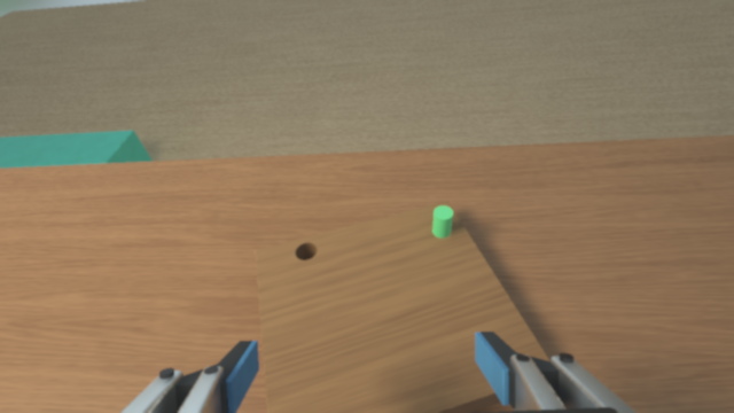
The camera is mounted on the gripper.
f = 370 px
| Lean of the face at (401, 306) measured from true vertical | 90 deg |
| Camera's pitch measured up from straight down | 45 deg |
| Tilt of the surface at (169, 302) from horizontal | 0 deg |
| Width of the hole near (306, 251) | 1.8 cm |
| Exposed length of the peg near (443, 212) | 2.2 cm |
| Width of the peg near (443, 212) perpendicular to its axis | 1.5 cm |
